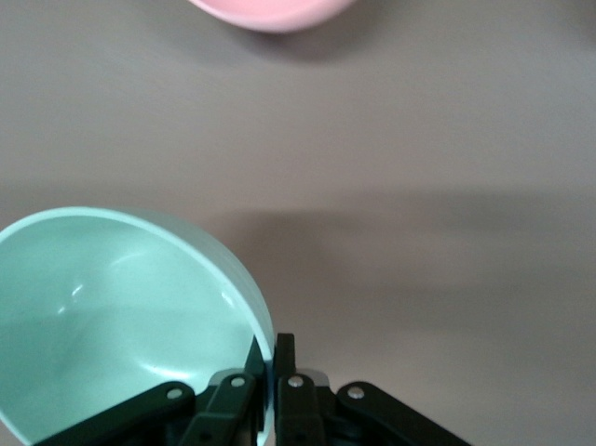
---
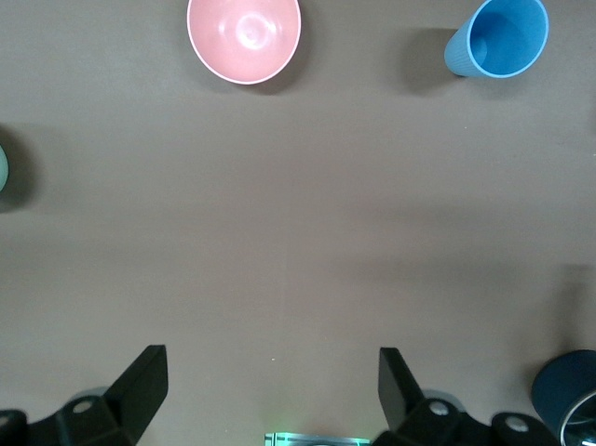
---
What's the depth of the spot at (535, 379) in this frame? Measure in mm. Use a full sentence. The spot at (535, 379) sits 609 mm from the camera.
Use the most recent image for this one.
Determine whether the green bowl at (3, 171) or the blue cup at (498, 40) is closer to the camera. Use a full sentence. Between the blue cup at (498, 40) and the green bowl at (3, 171), the nearer to the camera turns out to be the blue cup.
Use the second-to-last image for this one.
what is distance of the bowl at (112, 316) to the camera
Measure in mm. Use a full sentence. The z-distance from the camera to the bowl at (112, 316) is 178 mm.
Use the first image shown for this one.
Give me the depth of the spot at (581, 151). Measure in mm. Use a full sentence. The camera is separated from the spot at (581, 151) by 245 mm.
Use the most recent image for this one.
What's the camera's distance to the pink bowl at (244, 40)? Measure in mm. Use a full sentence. The pink bowl at (244, 40) is at a depth of 467 mm.
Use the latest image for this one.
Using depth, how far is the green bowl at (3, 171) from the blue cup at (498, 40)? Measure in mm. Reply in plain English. Straight-line distance, the green bowl at (3, 171) to the blue cup at (498, 40): 689 mm.
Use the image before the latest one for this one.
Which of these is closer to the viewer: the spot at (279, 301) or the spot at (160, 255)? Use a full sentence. Measured from the camera, the closer of the spot at (279, 301) and the spot at (160, 255) is the spot at (160, 255).
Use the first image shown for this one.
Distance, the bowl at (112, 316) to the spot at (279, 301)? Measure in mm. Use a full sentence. The Euclidean distance from the bowl at (112, 316) to the spot at (279, 301) measures 135 mm.
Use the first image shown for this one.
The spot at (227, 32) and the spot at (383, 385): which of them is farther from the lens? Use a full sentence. Of the spot at (227, 32) and the spot at (383, 385), the more distant from the viewpoint is the spot at (383, 385).
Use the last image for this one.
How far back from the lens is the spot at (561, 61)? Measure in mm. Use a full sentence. Looking through the camera, the spot at (561, 61) is about 474 mm away.
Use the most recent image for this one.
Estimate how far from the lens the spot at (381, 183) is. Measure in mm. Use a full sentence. The camera sees the spot at (381, 183) at a depth of 526 mm.
